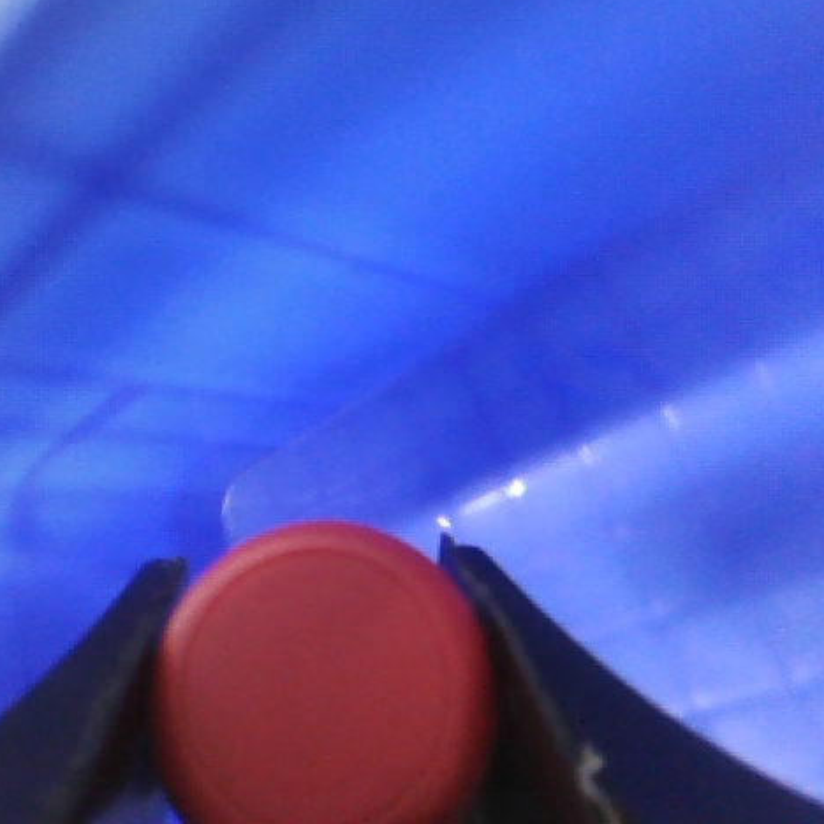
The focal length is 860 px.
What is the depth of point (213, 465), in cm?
28.4
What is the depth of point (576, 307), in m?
0.220
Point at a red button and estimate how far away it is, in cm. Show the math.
Position in the image: (324, 687)
Endpoints: (159, 673), (490, 673)
Size in pixels = 490 − 159 = 331 px
Real size ≈ 3.4 cm
Distance = focal length × real size ÷ size in pixels = 860 × 3.4 ÷ 331 = 8.8 cm
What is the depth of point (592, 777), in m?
0.066
